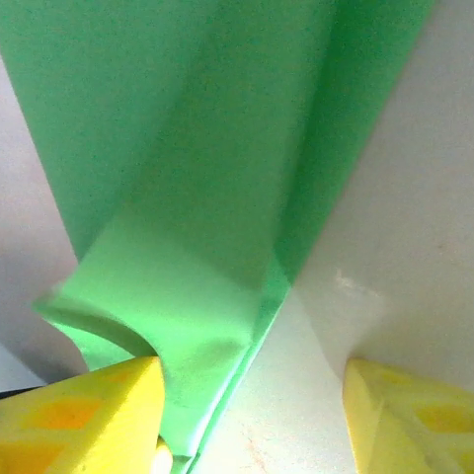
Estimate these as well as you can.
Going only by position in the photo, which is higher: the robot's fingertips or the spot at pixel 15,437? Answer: The robot's fingertips.
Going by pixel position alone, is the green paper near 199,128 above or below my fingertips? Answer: Above.
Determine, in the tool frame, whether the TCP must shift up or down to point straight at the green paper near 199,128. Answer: Up.
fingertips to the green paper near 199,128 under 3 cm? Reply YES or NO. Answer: NO.
